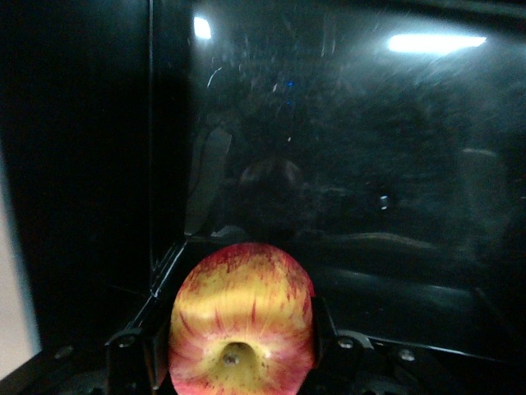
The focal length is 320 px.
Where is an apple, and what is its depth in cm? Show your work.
Position in the image: (242, 337)
Opposite edges: (171, 318), (311, 318)
Span in pixels = 311 - 171 = 140 px
Actual span ≈ 5.5 cm
Depth = focal length × actual span / span in pixels = 320 × 5.5 / 140 = 12.6 cm
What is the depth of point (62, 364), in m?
0.100
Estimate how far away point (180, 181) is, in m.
0.209
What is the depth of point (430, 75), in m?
0.169
